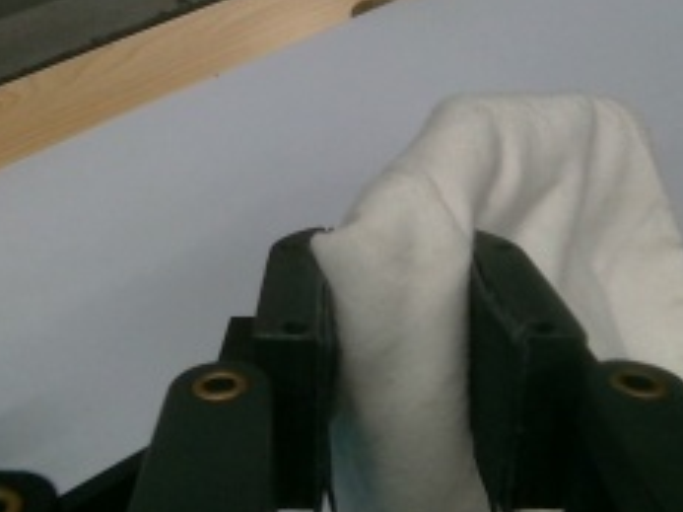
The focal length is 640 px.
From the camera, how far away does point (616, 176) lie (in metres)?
0.147

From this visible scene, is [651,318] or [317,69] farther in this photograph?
[317,69]

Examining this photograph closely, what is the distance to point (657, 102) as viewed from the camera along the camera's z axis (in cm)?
38.9

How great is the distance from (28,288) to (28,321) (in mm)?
18

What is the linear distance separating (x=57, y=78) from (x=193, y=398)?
40.7 cm

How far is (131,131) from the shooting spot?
360 millimetres

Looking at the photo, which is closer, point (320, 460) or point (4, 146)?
point (320, 460)

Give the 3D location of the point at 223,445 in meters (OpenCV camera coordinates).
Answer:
(-0.011, 0.018, 0.062)

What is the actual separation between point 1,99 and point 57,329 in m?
0.198

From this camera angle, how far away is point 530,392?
0.248 feet

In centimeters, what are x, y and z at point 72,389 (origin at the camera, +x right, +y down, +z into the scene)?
(-11.5, 5.7, 27.1)

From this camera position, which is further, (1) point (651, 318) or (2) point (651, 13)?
(2) point (651, 13)

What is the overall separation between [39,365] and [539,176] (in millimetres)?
235

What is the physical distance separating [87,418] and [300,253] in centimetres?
20.3

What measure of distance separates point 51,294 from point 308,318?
0.253 metres

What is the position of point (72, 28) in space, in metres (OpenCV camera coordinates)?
(-0.595, -0.503, 1.389)

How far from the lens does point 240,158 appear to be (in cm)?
35.1

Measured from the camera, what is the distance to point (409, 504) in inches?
3.78

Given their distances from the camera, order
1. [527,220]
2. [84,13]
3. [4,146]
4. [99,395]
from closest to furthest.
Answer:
[527,220], [99,395], [4,146], [84,13]

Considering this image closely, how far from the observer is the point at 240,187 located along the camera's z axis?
13.33 inches

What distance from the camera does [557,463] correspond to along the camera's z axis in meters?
0.078

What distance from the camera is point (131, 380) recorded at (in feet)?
0.899

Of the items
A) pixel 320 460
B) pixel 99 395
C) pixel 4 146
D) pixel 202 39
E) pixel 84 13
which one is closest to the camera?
pixel 320 460
